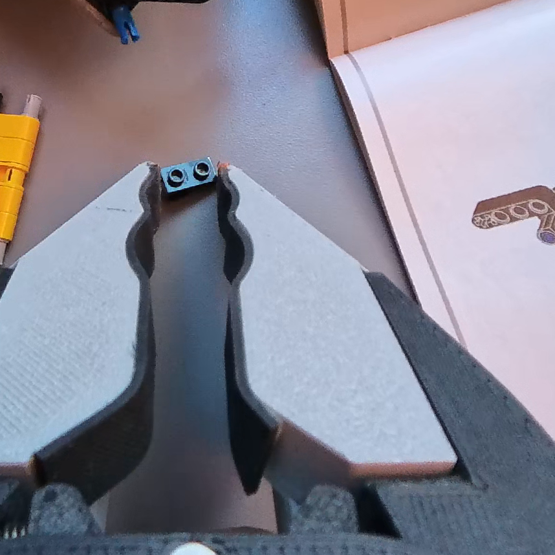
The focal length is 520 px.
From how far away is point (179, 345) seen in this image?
0.481 feet

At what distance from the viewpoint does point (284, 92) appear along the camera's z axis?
6.16 inches

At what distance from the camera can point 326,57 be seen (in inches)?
6.16

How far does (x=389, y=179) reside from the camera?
0.487ft

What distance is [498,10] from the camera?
0.155 meters

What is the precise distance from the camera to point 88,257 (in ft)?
0.306
